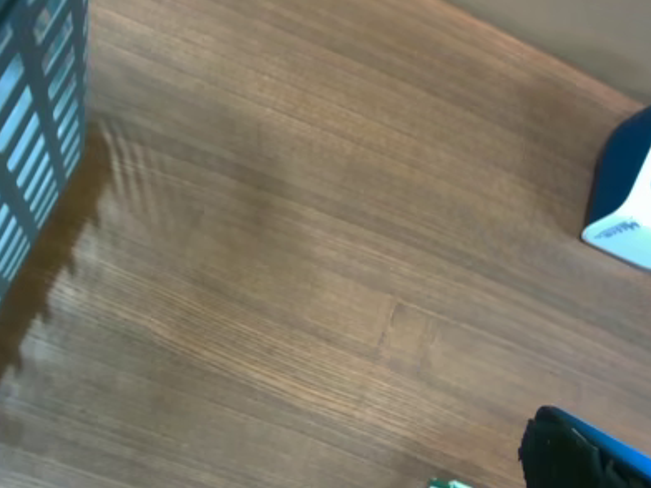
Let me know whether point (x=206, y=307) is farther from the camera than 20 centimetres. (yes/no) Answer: Yes
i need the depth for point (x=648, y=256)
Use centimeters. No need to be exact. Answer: 48
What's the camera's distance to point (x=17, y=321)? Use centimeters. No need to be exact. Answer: 34
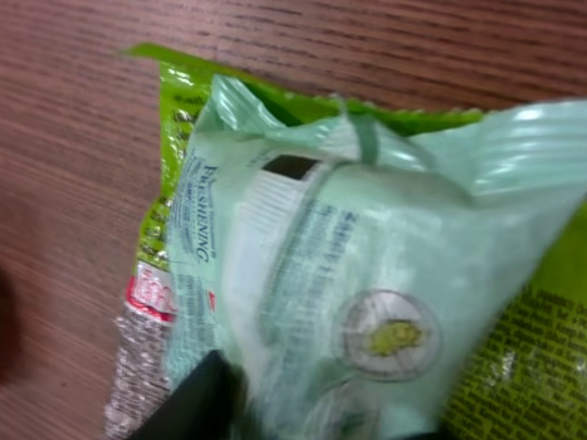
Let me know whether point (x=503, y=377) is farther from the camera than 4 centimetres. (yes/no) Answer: Yes
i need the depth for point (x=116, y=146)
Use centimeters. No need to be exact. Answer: 13
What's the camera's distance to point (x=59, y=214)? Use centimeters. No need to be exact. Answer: 15
